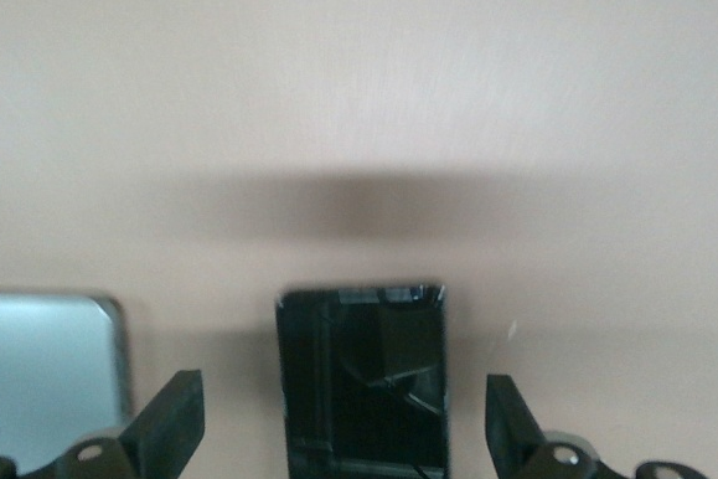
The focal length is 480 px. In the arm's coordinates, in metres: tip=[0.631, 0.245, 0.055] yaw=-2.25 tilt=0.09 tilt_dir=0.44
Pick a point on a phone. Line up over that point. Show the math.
Phone: at (360, 348)
Going straight down, the gripper lands at: (363, 339)
Gap right in the image ~ -0.001 m
Gap up in the image ~ -0.003 m
Image right, in the arm's axes = (cos(yaw), sin(yaw)) = (cos(-2.25), sin(-2.25)) = (-0.628, -0.778)
Image up, in the arm's axes = (-sin(yaw), cos(yaw)) = (0.778, -0.628)
Move = gap right * image right + gap up * image up = -0.001 * (-0.628, -0.778) + (-0.003) * (0.778, -0.628) = (-0.002, 0.003) m
Goal = tip + move = (0.631, 0.245) + (-0.002, 0.003) = (0.629, 0.248) m
Length of the move = sqrt((-0.002)**2 + 0.003**2) = 0.004 m
Lined up before the move (within 0.02 m)? 0.004 < 0.02, so yes
